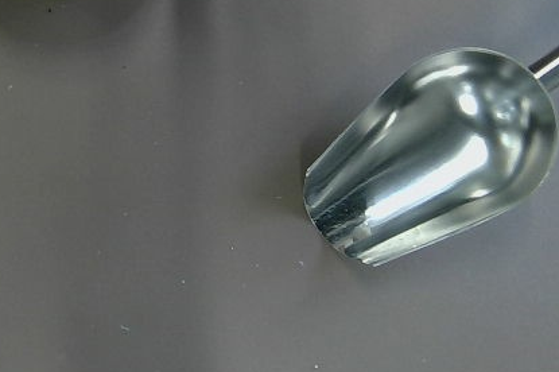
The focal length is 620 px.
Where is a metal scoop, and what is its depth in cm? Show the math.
Position in the image: (457, 142)
Opposite edges: (441, 53), (511, 206)
Apparent size = sqrt((511 - 441)**2 + (206 - 53)**2) = 168 px
Actual size ~ 9.6 cm
Distance from the camera = focal length * actual size / apparent size = 620 * 9.6 / 168 = 35.4 cm
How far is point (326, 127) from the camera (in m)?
0.396
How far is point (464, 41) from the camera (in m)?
0.397
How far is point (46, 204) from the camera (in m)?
0.404
